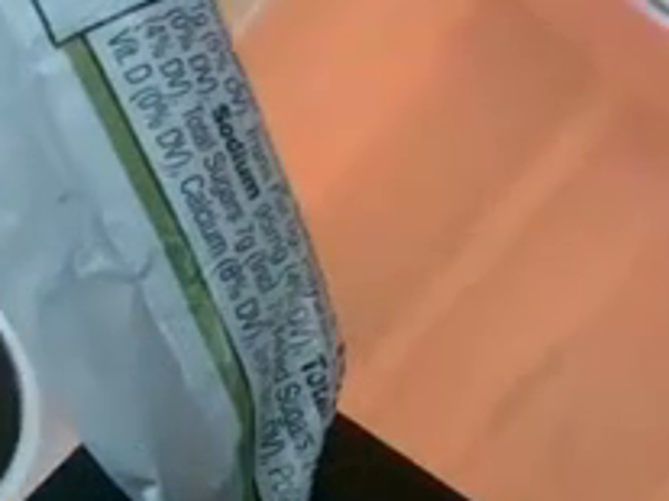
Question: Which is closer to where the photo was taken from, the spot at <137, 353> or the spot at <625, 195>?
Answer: the spot at <137, 353>

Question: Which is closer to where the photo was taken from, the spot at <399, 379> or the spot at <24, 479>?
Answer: the spot at <24, 479>

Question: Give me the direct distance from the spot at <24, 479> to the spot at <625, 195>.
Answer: roughly 21.7 centimeters

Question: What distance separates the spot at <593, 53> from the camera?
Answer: roughly 37.4 centimeters

